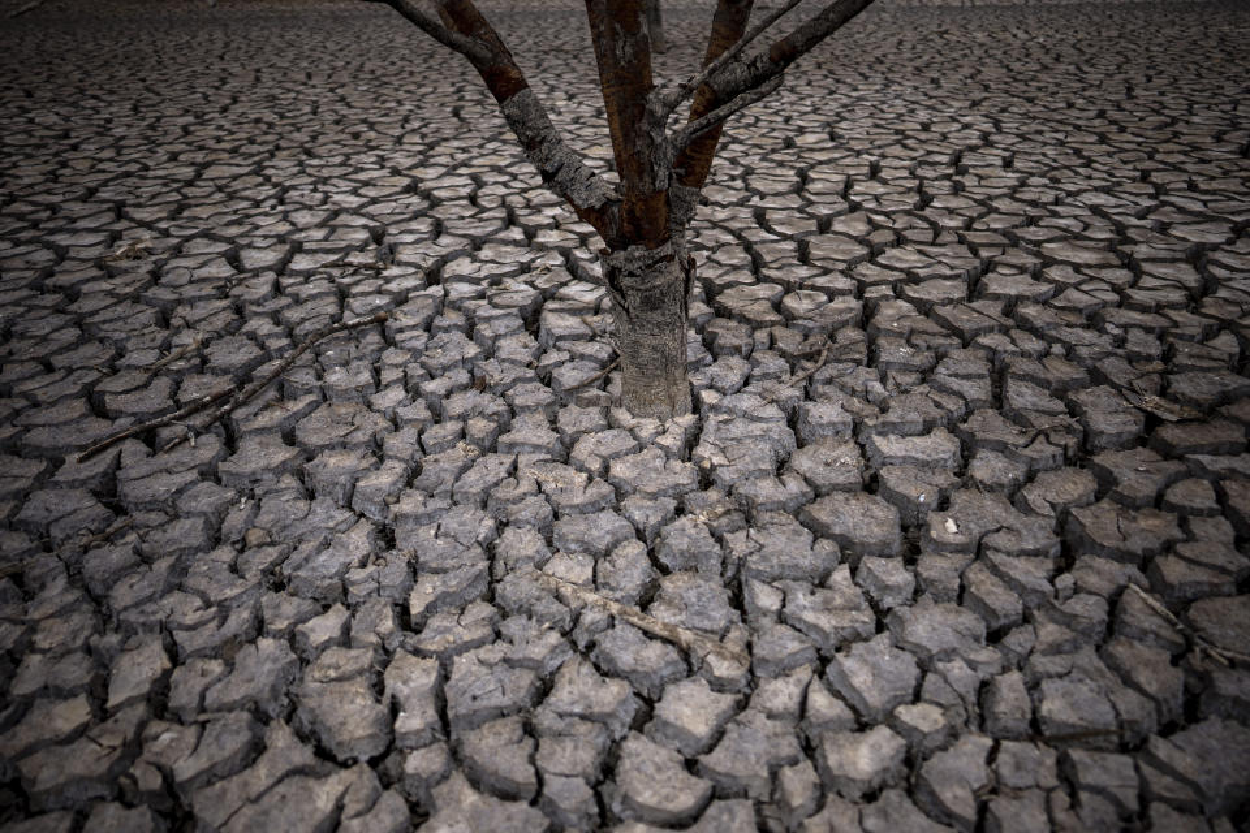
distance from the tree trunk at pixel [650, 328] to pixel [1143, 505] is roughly 1.0 metres
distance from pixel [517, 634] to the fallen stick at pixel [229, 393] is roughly 1.0 metres
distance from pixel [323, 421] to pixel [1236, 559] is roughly 1.8 metres
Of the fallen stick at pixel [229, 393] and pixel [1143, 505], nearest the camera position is pixel [1143, 505].
